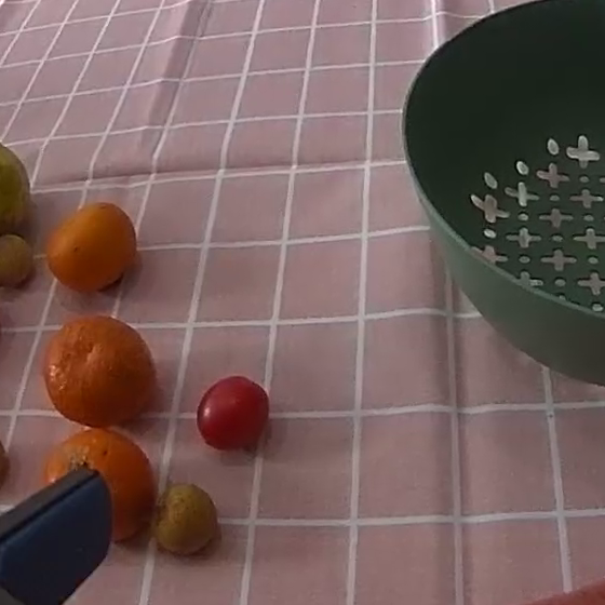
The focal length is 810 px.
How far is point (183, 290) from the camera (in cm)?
37.0
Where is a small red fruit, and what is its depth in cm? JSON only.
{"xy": [233, 409], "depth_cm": 30.3}
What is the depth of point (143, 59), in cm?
49.5
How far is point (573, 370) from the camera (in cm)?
28.6
